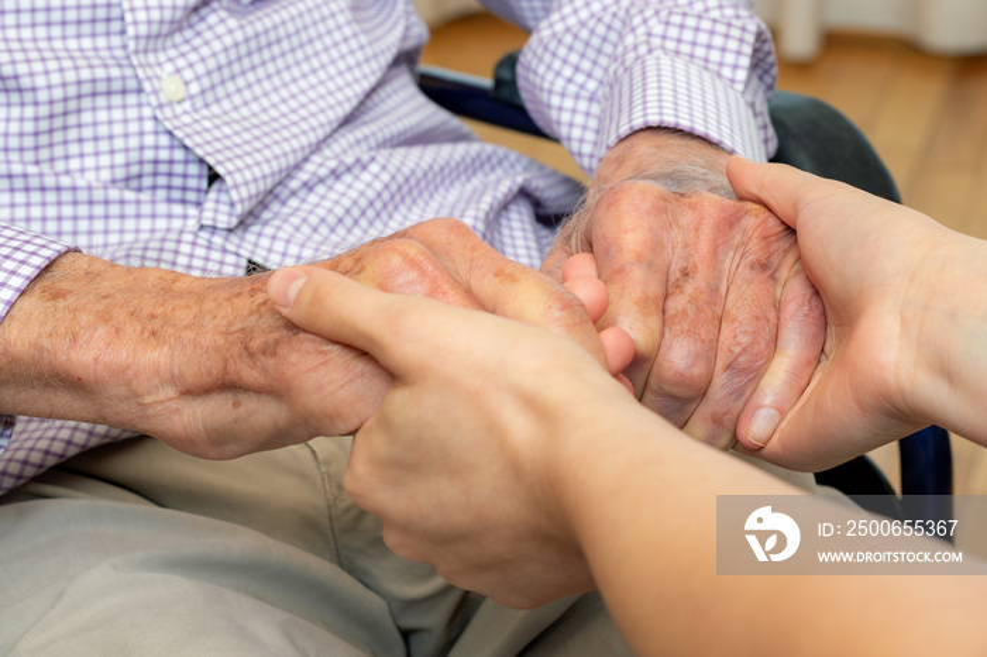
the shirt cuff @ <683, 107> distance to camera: 64.4 cm
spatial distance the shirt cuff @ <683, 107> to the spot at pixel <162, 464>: 28.0 cm
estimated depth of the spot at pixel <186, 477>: 57.4 cm
